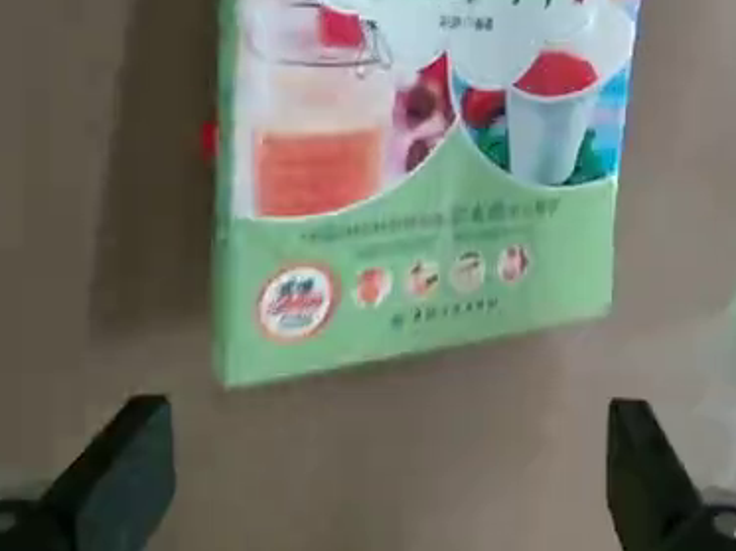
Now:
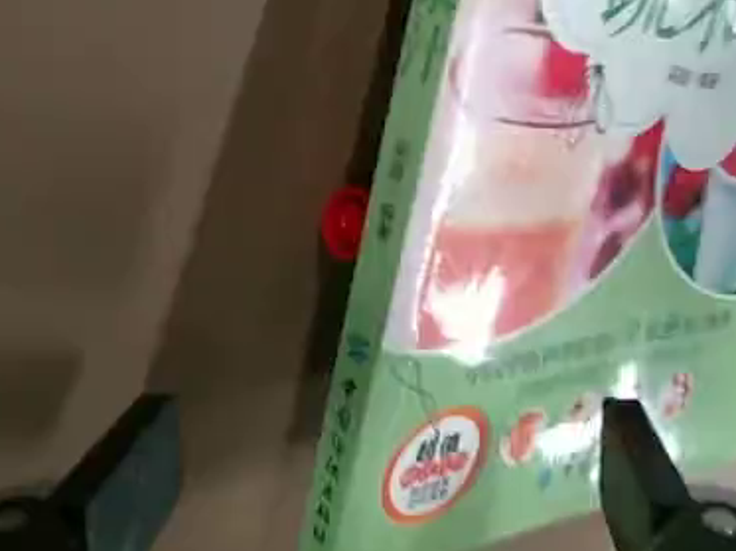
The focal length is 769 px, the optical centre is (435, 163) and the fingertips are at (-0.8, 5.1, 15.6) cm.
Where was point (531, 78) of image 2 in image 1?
[312, 34]
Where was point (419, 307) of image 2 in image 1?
[253, 189]
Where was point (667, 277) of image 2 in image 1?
[482, 171]
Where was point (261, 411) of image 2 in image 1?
[183, 280]
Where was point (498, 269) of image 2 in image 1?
[315, 163]
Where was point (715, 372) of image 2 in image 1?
[551, 247]
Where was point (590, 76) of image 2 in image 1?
[366, 29]
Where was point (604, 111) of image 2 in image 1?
[385, 52]
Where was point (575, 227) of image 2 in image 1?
[381, 134]
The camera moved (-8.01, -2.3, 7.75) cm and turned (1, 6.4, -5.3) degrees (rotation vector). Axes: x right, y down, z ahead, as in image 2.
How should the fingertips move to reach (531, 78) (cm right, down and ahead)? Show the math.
Same point in image 1: (312, 34)
Lens distortion: small
Corrected for the turn = (312, 34) rotated by (-1, -6.4, 5.3) degrees = (235, 30)
Parallax in x = 235 - 531 = -296 px
Pixels from centre = 235 - 435 = -200 px
Depth = (focal length × move right - pixels from centre × move ahead) / parallax = (769 × (-8.01) - (-200) × 7.75) / (-296) = (-6159.69 - (-1550)) / (-296) = -4609.69 / (-296) = 15.6 cm
Right of the camera = (x - centre x) × depth / focal length = (531 - 435) × 15.6 / 769 = 1.9 cm
Down from the camera = (y - centre y) × depth / focal length = (78 - 163) × 15.6 / 769 = -1.7 cm
From the fingertips = (right, down, depth) - fingertips = (1.9, -1.7, 15.6) - (-0.8, 5.1, 15.6) = (2.7, -6.8, 0.0) cm
Between the fingers? no
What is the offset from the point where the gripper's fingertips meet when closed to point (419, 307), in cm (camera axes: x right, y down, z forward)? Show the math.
Same point in image 1: (253, 189)
Lens distortion: small
Corrected for the turn = (253, 189) rotated by (-1, -6.4, 5.3) degrees = (157, 182)
Parallax in x = 157 - 419 = -262 px
Pixels from centre = 157 - 435 = -278 px
Depth = (focal length × move right - pixels from centre × move ahead) / parallax = (769 × (-8.01) - (-278) × 7.75) / (-262) = (-6159.69 - (-2154.5)) / (-262) = -4005.19 / (-262) = 15.3 cm
Right of the camera = (x - centre x) × depth / focal length = (419 - 435) × 15.3 / 769 = -0.3 cm
Down from the camera = (y - centre y) × depth / focal length = (307 - 163) × 15.3 / 769 = 2.9 cm
From the fingertips = (right, down, depth) - fingertips = (-0.3, 2.9, 15.3) - (-0.8, 5.1, 15.6) = (0.5, -2.2, -0.3) cm
Between the fingers? no
